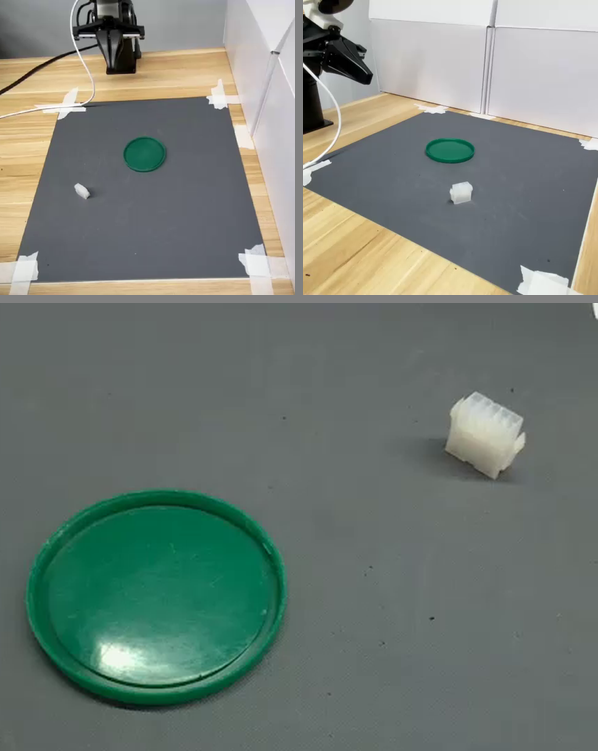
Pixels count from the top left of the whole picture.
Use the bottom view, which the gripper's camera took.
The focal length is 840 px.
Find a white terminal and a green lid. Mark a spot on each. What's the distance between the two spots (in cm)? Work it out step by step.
White terminal: at (487, 432), depth: about 32.5 cm
Green lid: at (157, 596), depth: about 29.0 cm
Difference in the image plane: about 13.7 cm
Depth difference = 32.5 - 29.0 = 3.5 cm
Total distance = sqrt(difference in the image plane^2 + depth difference^2) = sqrt(13.7^2 + 3.5^2) = 14.1 cm
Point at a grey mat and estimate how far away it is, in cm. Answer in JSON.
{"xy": [514, 693], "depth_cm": 27.7}
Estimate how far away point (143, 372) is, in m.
0.365
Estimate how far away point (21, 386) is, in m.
0.356
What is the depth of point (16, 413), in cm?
34.7
